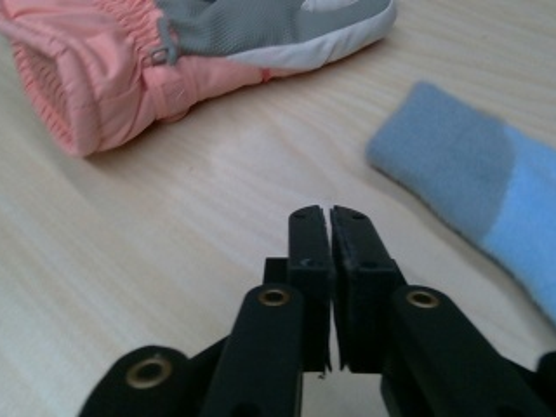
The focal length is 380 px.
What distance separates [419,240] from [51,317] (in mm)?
151

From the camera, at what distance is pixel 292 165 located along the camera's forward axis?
17.8 cm

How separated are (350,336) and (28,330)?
13.2 cm

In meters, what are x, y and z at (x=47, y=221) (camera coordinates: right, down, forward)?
(-0.102, 0.006, 0.169)

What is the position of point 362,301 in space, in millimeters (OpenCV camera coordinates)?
(17, 19, 75)

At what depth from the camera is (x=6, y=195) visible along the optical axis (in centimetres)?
17.8

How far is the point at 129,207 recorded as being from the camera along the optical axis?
0.17 meters

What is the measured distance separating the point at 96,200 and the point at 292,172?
0.09m

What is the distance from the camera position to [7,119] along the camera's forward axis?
20.4 centimetres

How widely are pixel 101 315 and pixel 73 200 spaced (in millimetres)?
58

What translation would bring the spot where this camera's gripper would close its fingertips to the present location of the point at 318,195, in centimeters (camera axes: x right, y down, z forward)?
(0.7, -1.4, 5.8)

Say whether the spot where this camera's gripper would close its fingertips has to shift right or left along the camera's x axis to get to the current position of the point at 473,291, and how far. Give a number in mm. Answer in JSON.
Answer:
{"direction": "right", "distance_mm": 65}

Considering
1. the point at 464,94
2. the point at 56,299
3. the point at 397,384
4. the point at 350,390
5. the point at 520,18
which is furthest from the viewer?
the point at 520,18

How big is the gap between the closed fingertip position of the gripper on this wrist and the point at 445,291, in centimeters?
6.7

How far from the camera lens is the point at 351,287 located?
0.246 feet

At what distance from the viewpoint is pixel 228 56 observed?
0.18m

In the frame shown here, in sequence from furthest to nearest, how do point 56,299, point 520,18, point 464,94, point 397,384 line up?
point 520,18
point 464,94
point 56,299
point 397,384

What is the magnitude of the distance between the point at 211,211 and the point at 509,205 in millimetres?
124

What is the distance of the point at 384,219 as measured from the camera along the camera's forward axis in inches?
6.38

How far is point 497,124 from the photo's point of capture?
6.96 inches

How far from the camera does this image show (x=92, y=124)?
0.493 feet

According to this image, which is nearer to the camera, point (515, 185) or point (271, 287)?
point (271, 287)

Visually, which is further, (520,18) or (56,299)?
(520,18)

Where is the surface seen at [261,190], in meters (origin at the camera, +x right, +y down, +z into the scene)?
(-0.007, -0.008, 0.172)

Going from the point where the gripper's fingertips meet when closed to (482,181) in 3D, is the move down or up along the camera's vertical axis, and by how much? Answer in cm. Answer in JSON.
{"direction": "up", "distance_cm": 2.0}

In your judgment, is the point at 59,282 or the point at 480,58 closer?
the point at 59,282

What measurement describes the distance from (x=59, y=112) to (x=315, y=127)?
123mm
